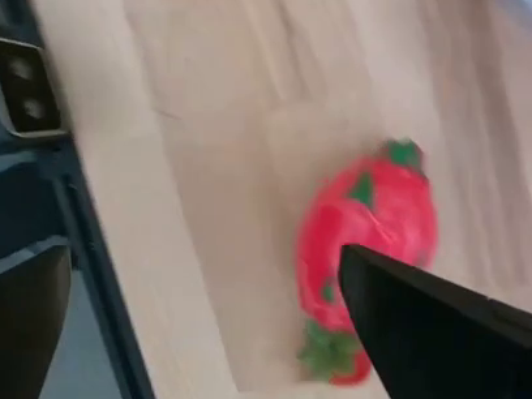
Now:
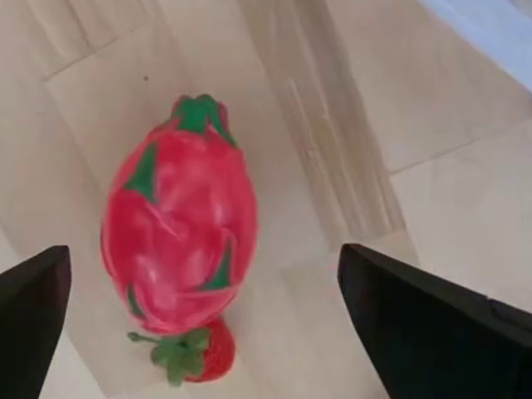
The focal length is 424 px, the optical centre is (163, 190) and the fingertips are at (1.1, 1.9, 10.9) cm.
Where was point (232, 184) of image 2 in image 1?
[426, 210]
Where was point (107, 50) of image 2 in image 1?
[320, 98]
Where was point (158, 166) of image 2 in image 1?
[374, 185]
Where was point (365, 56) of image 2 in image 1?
out of view
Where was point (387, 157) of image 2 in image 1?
out of view
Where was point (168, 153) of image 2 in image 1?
[382, 177]
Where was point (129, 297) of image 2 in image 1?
[328, 285]
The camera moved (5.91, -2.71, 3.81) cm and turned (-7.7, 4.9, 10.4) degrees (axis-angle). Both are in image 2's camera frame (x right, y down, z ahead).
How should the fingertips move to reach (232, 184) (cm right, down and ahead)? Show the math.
In image 1: (426, 210)
Lens distortion: small
Without the rotation = (426, 210) rotated by (7.7, -4.9, -10.4) degrees = (375, 111)
Shift in x = 375 − 232 = 143 px
Pixels from centre = 375 − 163 = 212 px
Depth = (focal length × move right − pixels from centre × move ahead) ÷ shift = (424 × 5.91 − 212 × 3.81) ÷ 143 = (2505.84 − 807.72) ÷ 143 = 1698.12 ÷ 143 = 11.9 cm
Right of the camera = (x − centre x) × depth ÷ focal length = (232 − 163) × 11.9 ÷ 424 = 1.9 cm
Down from the camera = (y − centre y) × depth ÷ focal length = (184 − 190) × 11.9 ÷ 424 = -0.2 cm
From the fingertips = (right, down, depth) − fingertips = (1.9, -0.2, 11.9) − (1.1, 1.9, 10.9) = (0.8, -2.1, 1.0) cm
Would the fingertips close on that exact spot? no
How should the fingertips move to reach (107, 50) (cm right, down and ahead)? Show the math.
In image 1: (320, 98)
Lens distortion: small
Without the rotation = (320, 98) rotated by (7.7, -4.9, -10.4) degrees = (261, 15)
Shift in x = 261 − 107 = 154 px
Pixels from centre = 261 − 163 = 98 px
Depth = (focal length × move right − pixels from centre × move ahead) ÷ shift = (424 × 5.91 − 98 × 3.81) ÷ 154 = (2505.84 − 373.38) ÷ 154 = 2132.46 ÷ 154 = 13.8 cm
Right of the camera = (x − centre x) × depth ÷ focal length = (107 − 163) × 13.8 ÷ 424 = -1.8 cm
Down from the camera = (y − centre y) × depth ÷ focal length = (50 − 190) × 13.8 ÷ 424 = -4.6 cm
From the fingertips = (right, down, depth) − fingertips = (-1.8, -4.6, 13.8) − (1.1, 1.9, 10.9) = (-2.9, -6.5, 2.9) cm
Would the fingertips close on that exact spot? no
